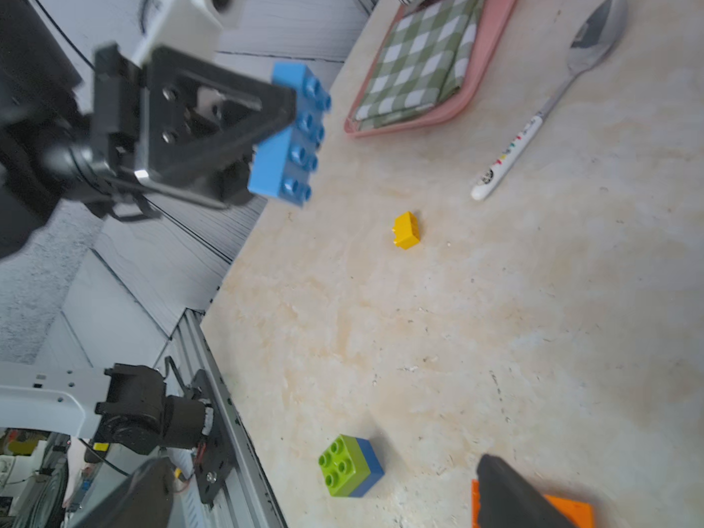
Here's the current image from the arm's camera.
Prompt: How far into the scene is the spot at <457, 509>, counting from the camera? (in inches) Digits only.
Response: 9.2

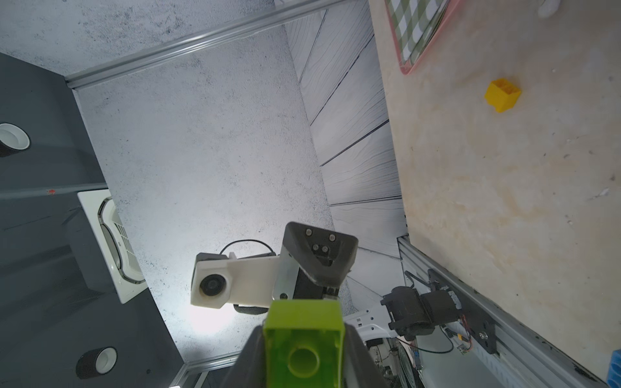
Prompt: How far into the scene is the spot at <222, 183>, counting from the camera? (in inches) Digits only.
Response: 29.5

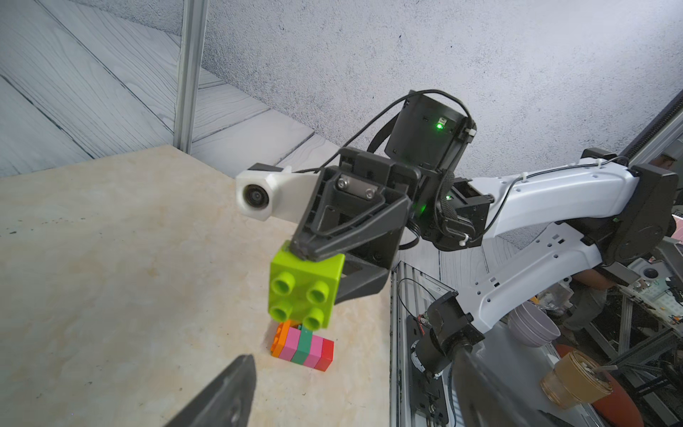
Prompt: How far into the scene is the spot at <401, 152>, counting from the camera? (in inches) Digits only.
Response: 8.6

